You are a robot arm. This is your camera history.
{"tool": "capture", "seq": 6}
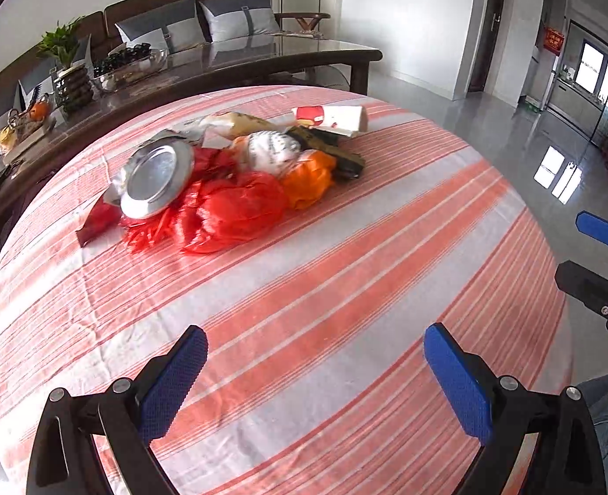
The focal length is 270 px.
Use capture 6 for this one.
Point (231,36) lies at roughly 144 cm from the camera.
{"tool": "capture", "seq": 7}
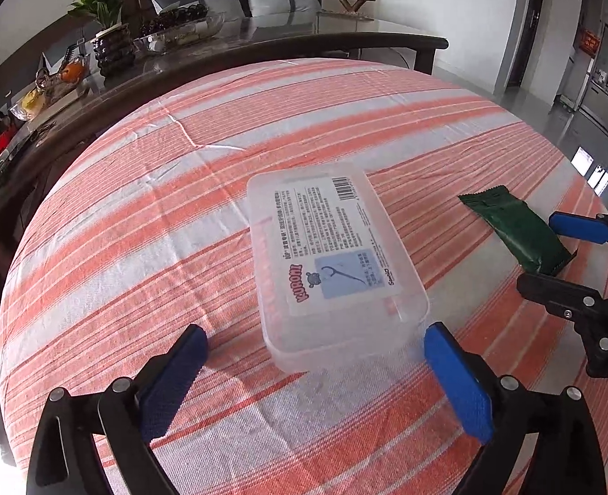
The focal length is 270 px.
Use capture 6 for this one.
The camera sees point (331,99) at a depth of 38 cm.
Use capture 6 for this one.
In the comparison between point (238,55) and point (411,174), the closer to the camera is point (411,174).
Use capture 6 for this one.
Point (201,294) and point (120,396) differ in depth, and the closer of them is point (120,396).
